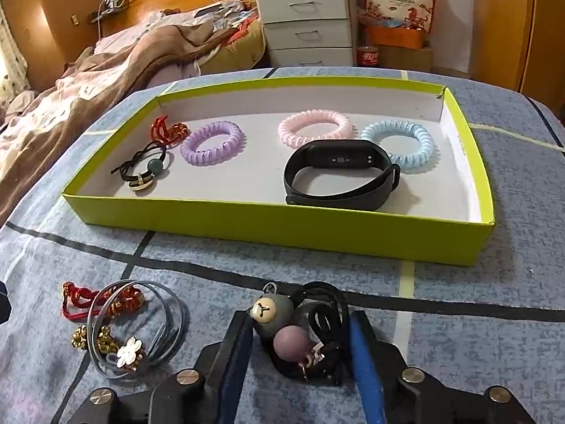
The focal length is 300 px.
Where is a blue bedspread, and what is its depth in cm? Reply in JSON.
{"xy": [547, 316], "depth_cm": 10.6}
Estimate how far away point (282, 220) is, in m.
0.14
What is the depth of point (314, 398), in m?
0.11
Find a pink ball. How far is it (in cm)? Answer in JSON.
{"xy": [292, 344], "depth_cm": 11.0}
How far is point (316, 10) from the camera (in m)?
0.92
